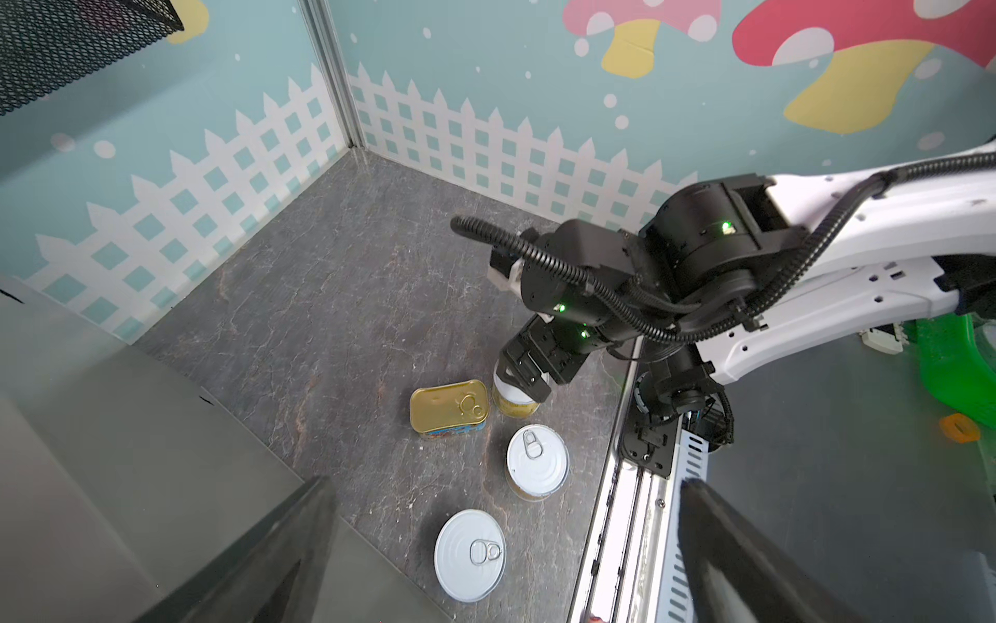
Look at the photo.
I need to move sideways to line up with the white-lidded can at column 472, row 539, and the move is 3 centimeters to the left.
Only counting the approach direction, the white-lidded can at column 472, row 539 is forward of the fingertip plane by 16 centimeters.
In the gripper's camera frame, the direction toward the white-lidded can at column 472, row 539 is down.
